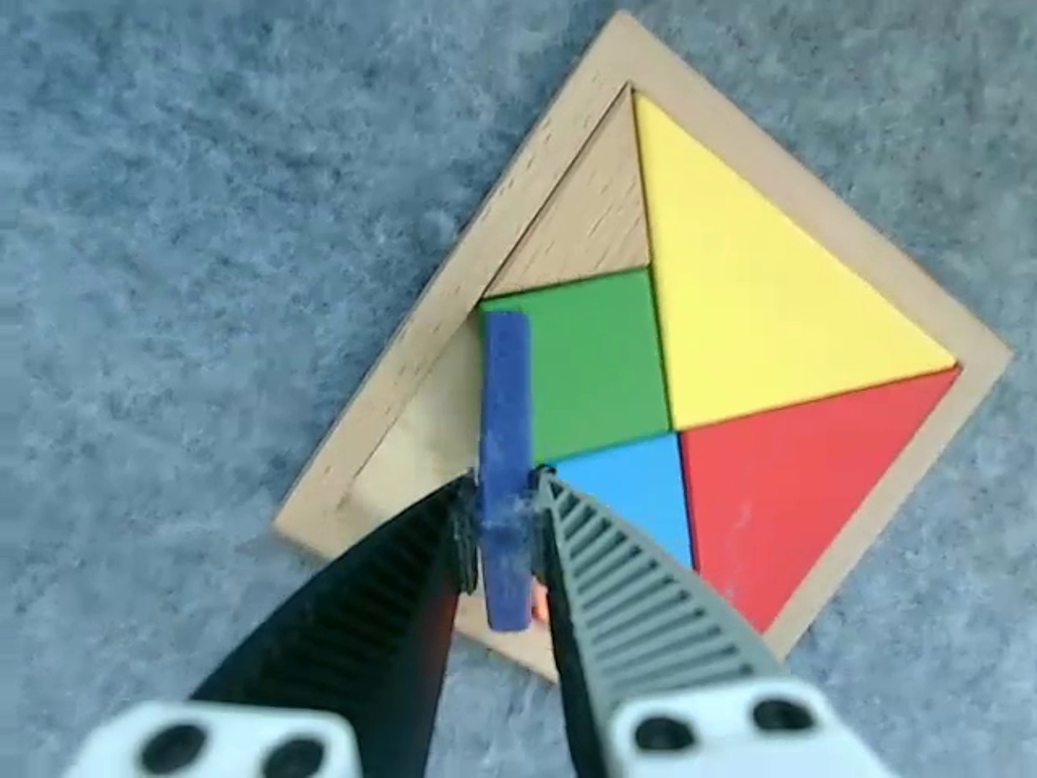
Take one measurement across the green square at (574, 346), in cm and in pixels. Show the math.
True size ≈ 3.5 cm
Opposite edges: (561, 284), (596, 449)
Size in pixels = √((596 − 561)² + (449 − 284)²) = 169 px
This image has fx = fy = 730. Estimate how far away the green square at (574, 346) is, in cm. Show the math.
Distance from the camera = focal length × true size ÷ size in pixels = 730 × 3.5 ÷ 169 = 15.1 cm
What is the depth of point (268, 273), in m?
0.14
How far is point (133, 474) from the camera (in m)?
0.15
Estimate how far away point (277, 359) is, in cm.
14.8
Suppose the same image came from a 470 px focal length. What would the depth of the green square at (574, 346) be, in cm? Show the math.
Distance from the camera = focal length × true size ÷ size in pixels = 470 × 3.5 ÷ 169 = 9.7 cm
